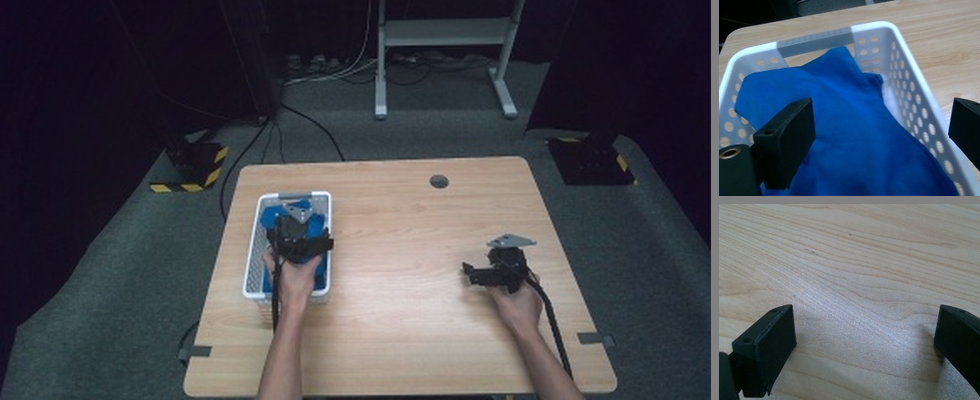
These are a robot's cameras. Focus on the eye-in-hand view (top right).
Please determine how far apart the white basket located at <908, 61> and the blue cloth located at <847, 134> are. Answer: 8.7 cm.
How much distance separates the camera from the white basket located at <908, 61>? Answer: 15.3 cm.
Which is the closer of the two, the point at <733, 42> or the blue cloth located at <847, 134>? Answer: The blue cloth located at <847, 134>.
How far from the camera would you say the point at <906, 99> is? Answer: 17.6 cm.
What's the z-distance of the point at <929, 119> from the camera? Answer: 12.9 cm.
